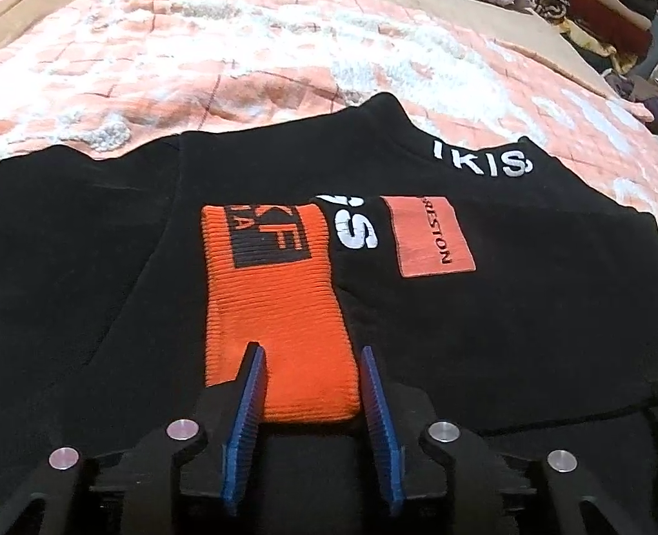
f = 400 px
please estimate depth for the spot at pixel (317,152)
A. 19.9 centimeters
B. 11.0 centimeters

A. 19.9 centimeters

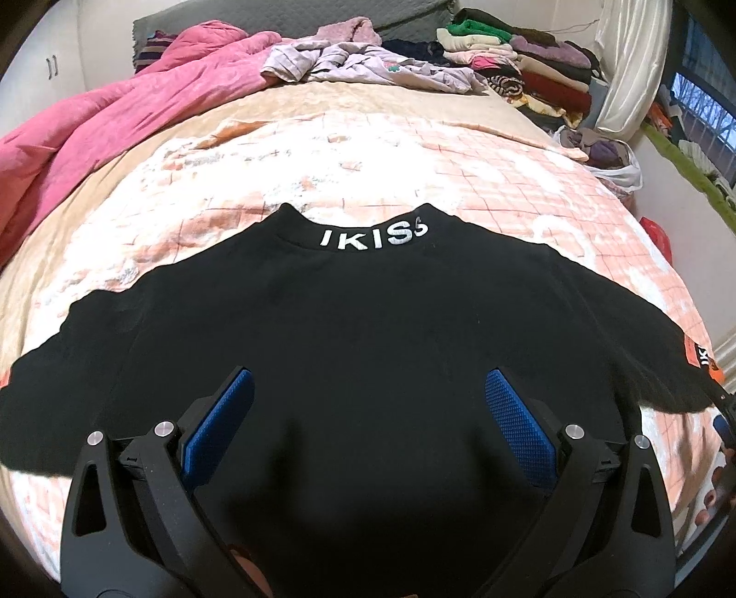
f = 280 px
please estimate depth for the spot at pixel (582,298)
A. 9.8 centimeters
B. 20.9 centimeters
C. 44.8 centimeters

B. 20.9 centimeters

